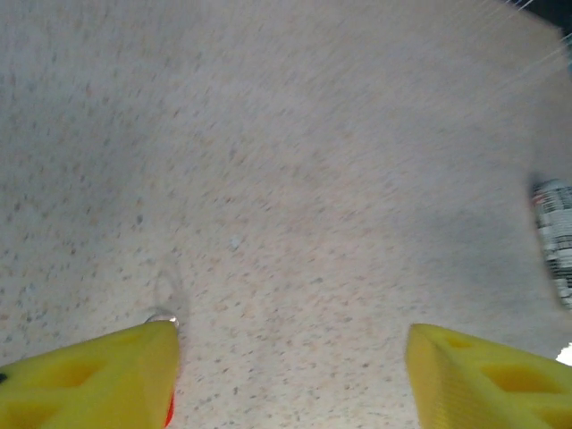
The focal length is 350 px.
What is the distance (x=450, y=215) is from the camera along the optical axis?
0.36 metres

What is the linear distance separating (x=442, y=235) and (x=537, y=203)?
178 millimetres

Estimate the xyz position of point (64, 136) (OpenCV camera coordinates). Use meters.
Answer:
(-0.137, -0.048, 0.214)

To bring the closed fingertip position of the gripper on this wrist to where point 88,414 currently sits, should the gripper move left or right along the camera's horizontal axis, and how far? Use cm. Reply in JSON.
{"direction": "left", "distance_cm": 3.4}

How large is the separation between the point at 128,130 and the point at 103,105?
0.02 m

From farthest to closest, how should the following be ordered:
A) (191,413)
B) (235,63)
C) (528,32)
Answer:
(528,32), (235,63), (191,413)

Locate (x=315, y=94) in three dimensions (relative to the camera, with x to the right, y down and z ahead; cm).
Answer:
(2.7, -11.0, 31.9)

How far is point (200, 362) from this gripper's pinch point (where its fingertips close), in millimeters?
144

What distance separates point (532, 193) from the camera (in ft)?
1.45

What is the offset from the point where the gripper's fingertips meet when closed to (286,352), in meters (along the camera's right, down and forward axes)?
(-0.001, 0.062, 0.147)

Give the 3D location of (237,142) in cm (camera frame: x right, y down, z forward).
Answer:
(-3.7, -5.5, 26.8)

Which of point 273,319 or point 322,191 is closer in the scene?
point 273,319

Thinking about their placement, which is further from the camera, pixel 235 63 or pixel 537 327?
pixel 537 327

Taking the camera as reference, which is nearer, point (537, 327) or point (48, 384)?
point (48, 384)

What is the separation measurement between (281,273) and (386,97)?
225 millimetres

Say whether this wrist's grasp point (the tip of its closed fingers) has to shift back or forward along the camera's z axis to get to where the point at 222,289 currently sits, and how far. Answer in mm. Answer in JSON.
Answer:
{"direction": "forward", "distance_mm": 140}

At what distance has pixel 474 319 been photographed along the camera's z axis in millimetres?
331

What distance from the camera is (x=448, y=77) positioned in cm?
42.8

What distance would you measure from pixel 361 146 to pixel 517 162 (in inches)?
10.25

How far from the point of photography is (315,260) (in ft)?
0.89

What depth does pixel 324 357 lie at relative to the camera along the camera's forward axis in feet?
0.82

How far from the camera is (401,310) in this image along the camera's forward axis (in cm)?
29.5

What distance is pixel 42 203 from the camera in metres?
0.20

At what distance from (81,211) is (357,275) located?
20.4 centimetres

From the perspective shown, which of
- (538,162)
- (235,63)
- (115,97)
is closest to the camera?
(115,97)

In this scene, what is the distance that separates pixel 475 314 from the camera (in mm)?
334
